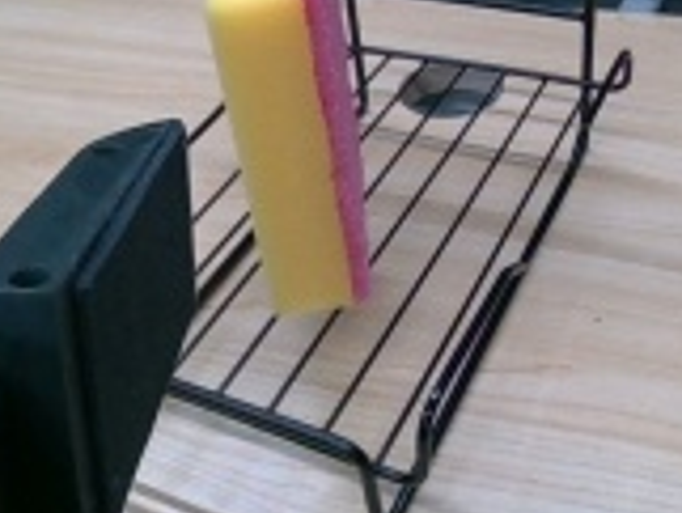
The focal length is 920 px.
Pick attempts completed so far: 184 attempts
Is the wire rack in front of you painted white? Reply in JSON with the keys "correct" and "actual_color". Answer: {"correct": false, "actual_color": "black"}
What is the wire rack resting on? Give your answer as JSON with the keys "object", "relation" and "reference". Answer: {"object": "wire rack", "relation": "on", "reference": "light wood-grain surface"}
What is the depth value of the sponge @ [281, 103], in inches? Use a full sentence. Answer: The camera sees the sponge @ [281, 103] at a depth of 9.3 inches.
Pick the farther one: the point at [489, 366] or the point at [99, 349]. Use a full sentence. Answer: Between the point at [489, 366] and the point at [99, 349], the one lying at greater depth is the point at [489, 366].
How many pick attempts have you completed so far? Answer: I have completed 184 pick attempts so far.
Give me the range from the camera to the point at [328, 349]. In inches, please. Use a full sentence. Answer: Along the camera's viewing axis, the point at [328, 349] is 12.8 inches out.
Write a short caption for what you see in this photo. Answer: A two-tone sponge and a black wire rack on a wooden surface, seen beside a dark gripper finger.
